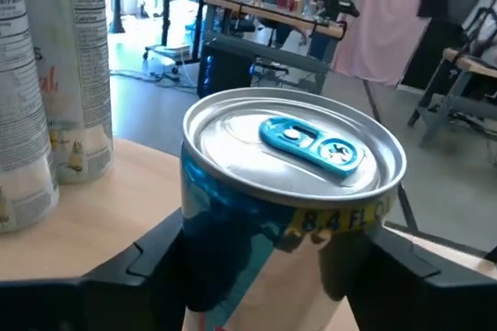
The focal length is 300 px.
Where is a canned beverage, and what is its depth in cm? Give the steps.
Position in the image: (294, 163)
Endpoints: (182, 210), (389, 210)
Span in pixels = 389 − 182 = 207 px
Physical span ≈ 4.7 cm
Distance = focal length × physical span / span in pixels = 300 × 4.7 / 207 = 6.8 cm
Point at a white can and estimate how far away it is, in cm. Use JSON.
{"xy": [67, 21], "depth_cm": 16.8}
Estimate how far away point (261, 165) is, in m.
0.064
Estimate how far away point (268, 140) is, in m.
0.071
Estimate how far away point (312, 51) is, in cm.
274.6
